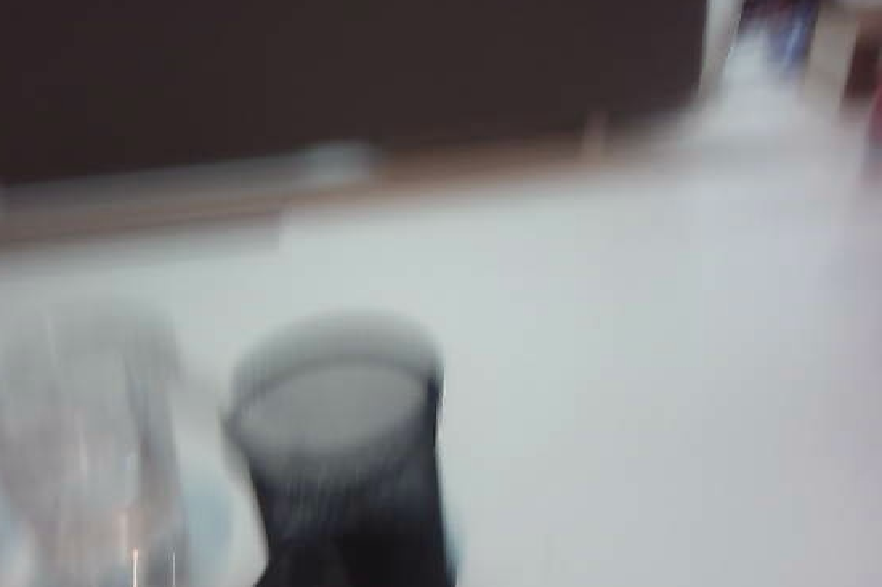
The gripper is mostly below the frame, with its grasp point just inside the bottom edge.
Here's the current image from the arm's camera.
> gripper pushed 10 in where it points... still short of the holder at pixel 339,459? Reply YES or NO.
NO
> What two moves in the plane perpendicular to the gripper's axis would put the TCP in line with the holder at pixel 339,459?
0.3 in left, then 4.5 in down
